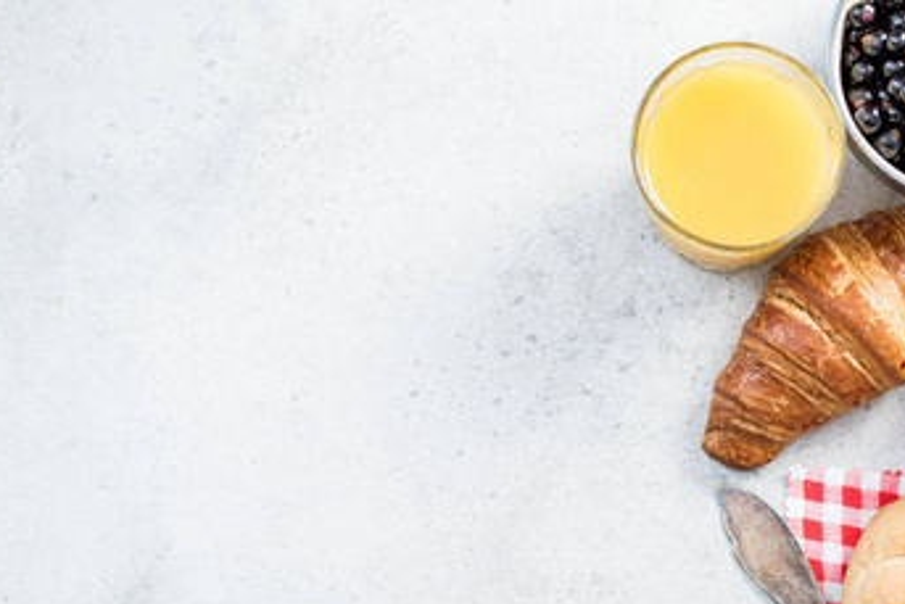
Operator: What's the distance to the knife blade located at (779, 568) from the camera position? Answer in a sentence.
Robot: From where the picture was taken, the knife blade located at (779, 568) is about 66.7 centimetres away.
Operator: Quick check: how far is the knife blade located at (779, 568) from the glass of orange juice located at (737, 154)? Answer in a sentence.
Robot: The segment joining the knife blade located at (779, 568) and the glass of orange juice located at (737, 154) has a length of 16.5 centimetres.
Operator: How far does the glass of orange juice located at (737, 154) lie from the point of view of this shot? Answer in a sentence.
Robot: Measured from the camera, the glass of orange juice located at (737, 154) is 64.1 centimetres away.
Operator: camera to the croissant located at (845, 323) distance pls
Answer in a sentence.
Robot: Measured from the camera, the croissant located at (845, 323) is 63.6 centimetres away.
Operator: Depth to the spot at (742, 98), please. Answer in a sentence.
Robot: As far as I can tell, the spot at (742, 98) is 64.3 centimetres from the camera.
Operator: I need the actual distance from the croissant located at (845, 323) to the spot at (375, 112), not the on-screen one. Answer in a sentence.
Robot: distance from the croissant located at (845, 323) to the spot at (375, 112) is roughly 21.6 centimetres
